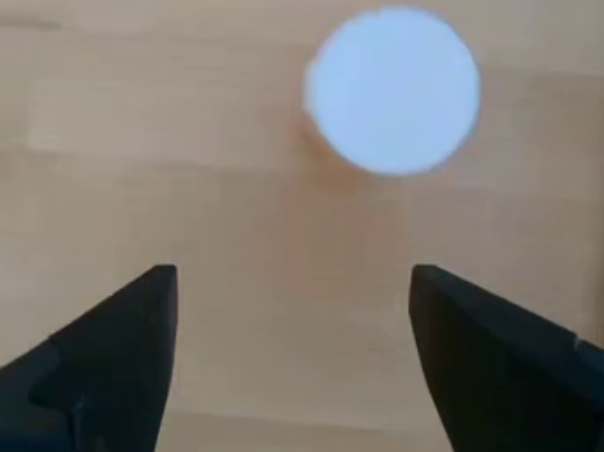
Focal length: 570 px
### will need to grip the white cap at pixel (x=391, y=81), how wide is it
(in m) Digits only.
0.044

### what depth is the white cap at pixel (x=391, y=81) at
(in m) Digits only.
0.150

